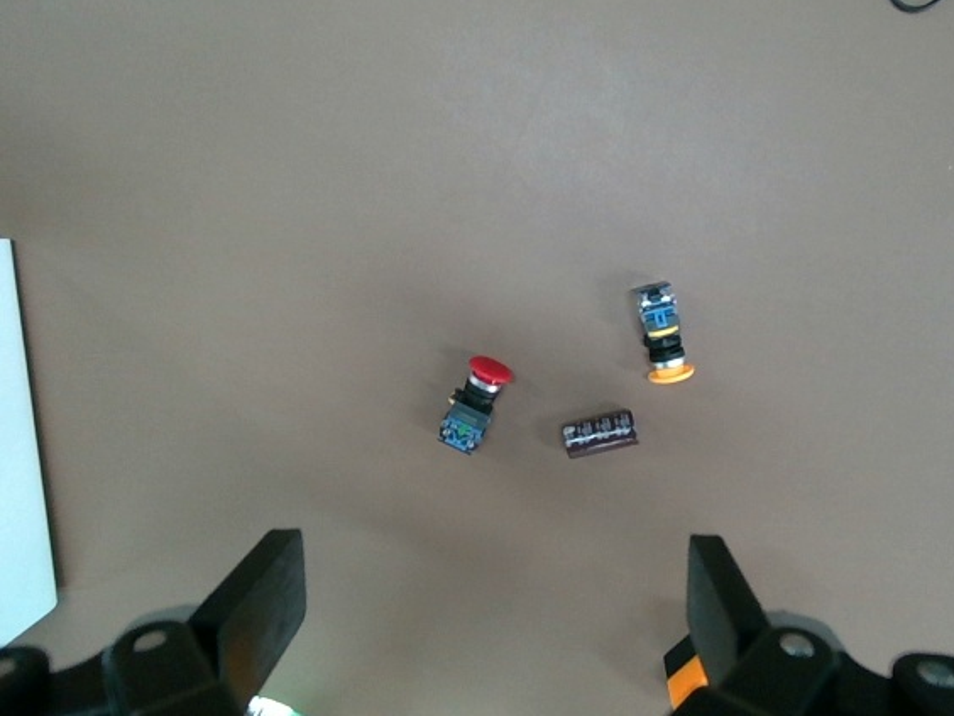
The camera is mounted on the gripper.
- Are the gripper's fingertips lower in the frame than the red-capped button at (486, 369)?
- yes
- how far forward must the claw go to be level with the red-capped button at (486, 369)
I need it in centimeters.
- 38.0 centimeters
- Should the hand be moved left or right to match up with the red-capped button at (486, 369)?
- left
